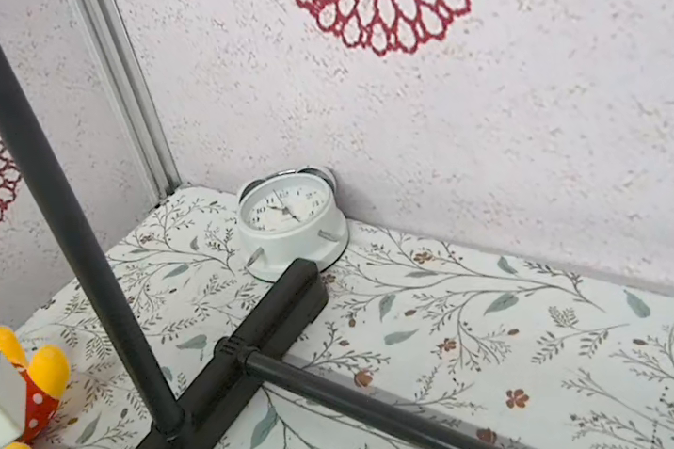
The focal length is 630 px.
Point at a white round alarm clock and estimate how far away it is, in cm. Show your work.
Pixel: (291, 220)
Endpoints: (238, 236), (341, 211)
Size in pixels = √((341 − 238)² + (236 − 211)²) = 106 px
True size ≈ 10.7 cm
Depth = focal length × true size ÷ size in pixels = 630 × 10.7 ÷ 106 = 63.6 cm
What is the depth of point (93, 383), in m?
0.60
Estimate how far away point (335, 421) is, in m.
0.49
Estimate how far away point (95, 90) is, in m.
0.81
